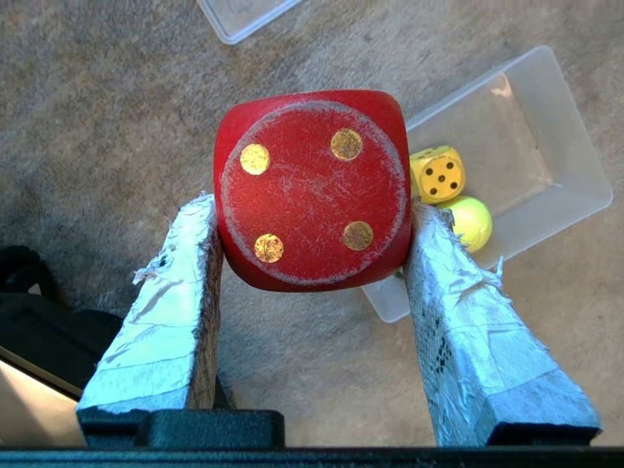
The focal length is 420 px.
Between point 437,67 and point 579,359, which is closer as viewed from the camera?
point 437,67

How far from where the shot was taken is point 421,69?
0.469 metres

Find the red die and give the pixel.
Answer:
[312,188]

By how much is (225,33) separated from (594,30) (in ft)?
1.297

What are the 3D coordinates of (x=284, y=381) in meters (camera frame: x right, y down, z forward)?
(-0.039, 0.203, 0.570)

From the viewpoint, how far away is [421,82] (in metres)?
0.472

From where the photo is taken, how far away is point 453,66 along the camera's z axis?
0.470 metres

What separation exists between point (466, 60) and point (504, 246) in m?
0.207

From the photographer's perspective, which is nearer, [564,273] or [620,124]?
[620,124]

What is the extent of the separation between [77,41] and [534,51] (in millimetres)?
463

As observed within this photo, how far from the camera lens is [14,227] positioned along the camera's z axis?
1.597 feet

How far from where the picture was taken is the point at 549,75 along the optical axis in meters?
0.413

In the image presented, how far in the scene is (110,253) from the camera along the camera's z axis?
504mm

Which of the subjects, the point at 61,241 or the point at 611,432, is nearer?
the point at 61,241

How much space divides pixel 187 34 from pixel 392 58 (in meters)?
0.224

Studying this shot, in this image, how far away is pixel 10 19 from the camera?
0.424 metres

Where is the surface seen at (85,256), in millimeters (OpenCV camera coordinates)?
(-285, 28, 503)

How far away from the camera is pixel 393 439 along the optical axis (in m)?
0.606
